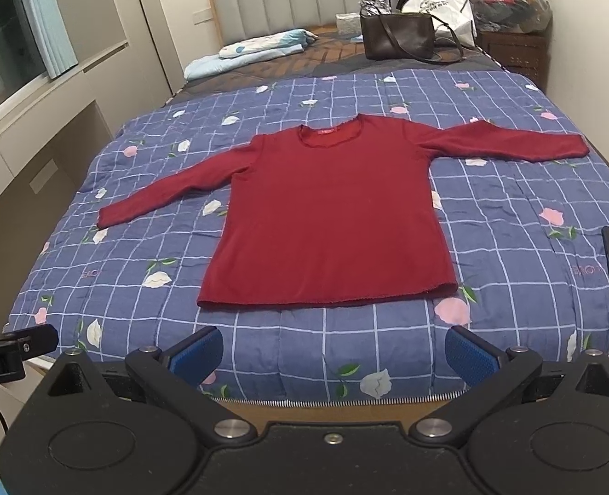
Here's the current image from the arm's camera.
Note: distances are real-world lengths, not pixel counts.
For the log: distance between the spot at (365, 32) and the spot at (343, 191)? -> Approximately 100.1 centimetres
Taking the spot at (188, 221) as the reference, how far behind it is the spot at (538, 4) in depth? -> Approximately 60.5 centimetres
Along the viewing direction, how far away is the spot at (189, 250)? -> Approximately 63.8 centimetres
